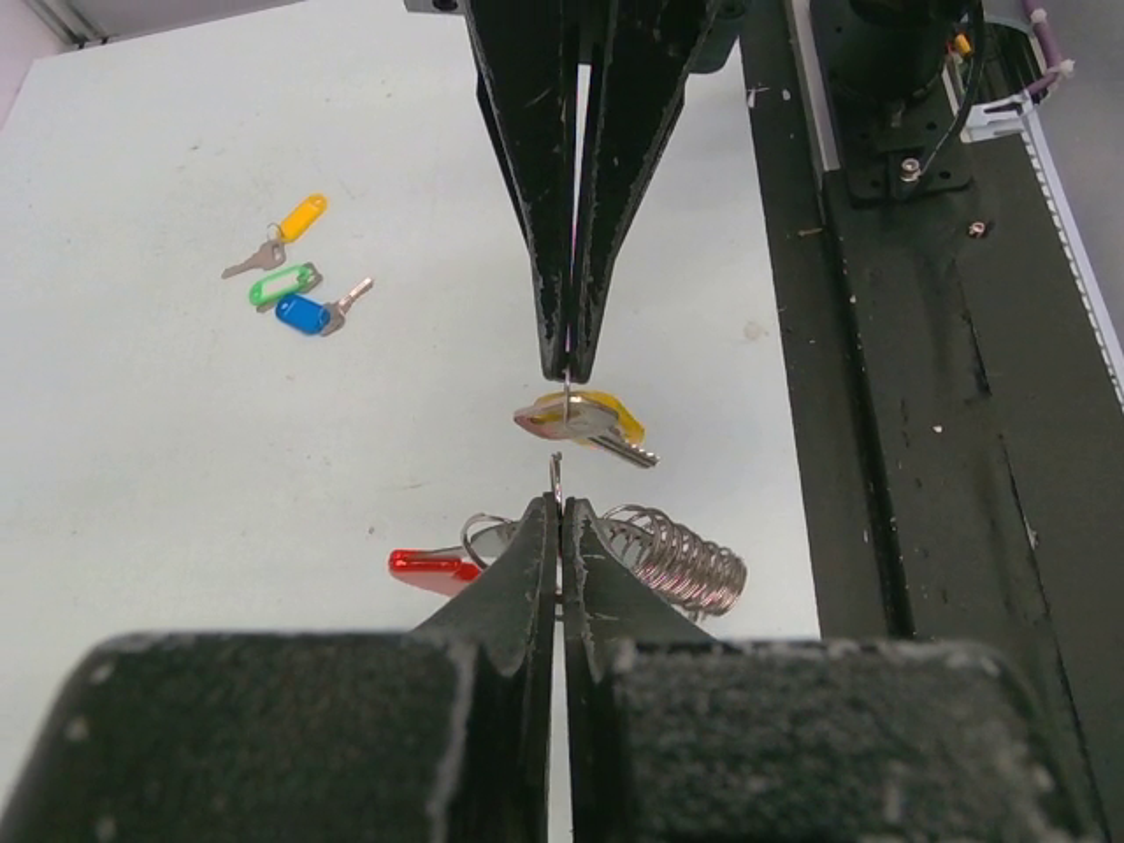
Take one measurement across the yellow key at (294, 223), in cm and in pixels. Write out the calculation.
Physical size ≈ 4.9 cm
Edge pixels: (278, 239), (324, 196)
Size in pixels = sqrt((324 - 278)^2 + (239 - 196)^2) = 63 px
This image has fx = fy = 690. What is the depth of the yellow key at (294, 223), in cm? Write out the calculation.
Distance from the camera = focal length * physical size / size in pixels = 690 * 4.9 / 63 = 53.7 cm
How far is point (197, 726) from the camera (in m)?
0.032
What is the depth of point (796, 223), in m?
0.444
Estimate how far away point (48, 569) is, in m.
0.453
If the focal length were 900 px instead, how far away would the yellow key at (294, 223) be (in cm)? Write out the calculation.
Distance from the camera = focal length * physical size / size in pixels = 900 * 4.9 / 63 = 70.0 cm
